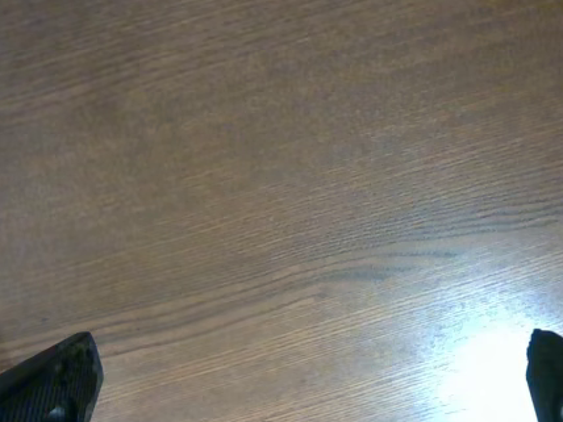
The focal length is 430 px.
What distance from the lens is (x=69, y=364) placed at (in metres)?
0.09

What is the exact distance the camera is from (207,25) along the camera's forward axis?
27.7 cm

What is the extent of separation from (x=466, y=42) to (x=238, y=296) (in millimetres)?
231

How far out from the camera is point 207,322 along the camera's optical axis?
296 millimetres

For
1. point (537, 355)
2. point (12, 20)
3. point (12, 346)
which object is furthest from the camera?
point (12, 346)

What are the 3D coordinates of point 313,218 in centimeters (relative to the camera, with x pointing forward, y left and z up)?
(28.9, -2.2, -0.5)

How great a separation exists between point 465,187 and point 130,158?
0.23m

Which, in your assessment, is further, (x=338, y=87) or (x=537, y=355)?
(x=338, y=87)

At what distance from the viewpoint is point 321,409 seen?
302 mm

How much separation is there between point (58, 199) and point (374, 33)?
9.28 inches

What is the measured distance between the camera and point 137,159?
0.935 feet

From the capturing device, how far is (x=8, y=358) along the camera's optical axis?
297 mm

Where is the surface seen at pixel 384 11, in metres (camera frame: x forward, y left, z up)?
(0.277, -0.069, 0.133)

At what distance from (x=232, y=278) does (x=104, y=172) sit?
0.11 metres

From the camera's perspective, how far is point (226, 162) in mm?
285

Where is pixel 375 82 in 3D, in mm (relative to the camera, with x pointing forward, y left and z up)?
(281, -63, 87)

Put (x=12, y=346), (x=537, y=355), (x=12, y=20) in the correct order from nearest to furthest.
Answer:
(x=537, y=355) < (x=12, y=20) < (x=12, y=346)

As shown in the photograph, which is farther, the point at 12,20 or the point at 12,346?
the point at 12,346

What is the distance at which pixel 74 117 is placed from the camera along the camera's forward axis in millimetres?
282

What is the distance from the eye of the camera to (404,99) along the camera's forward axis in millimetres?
282

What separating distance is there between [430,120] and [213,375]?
0.754ft
